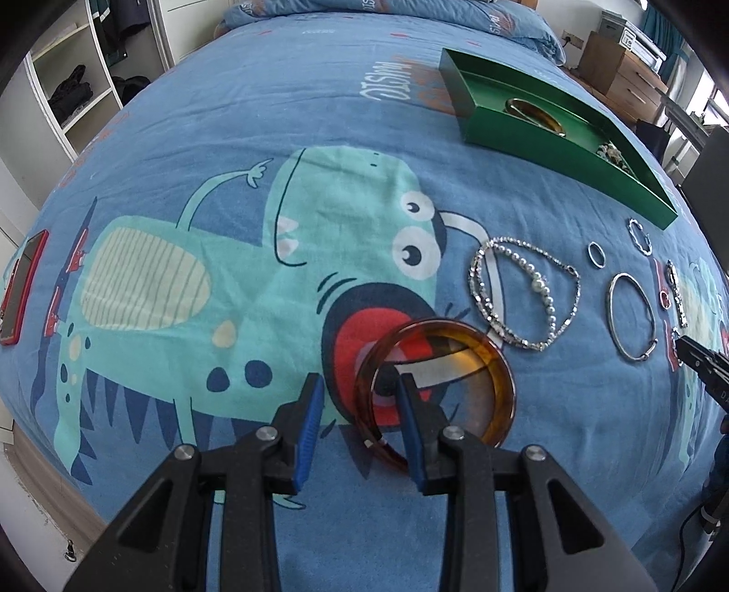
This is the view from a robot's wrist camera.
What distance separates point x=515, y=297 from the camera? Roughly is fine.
14 centimetres
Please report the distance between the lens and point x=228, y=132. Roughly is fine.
19 centimetres
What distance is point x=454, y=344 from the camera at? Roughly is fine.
13 centimetres
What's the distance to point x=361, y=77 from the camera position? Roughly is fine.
23 centimetres
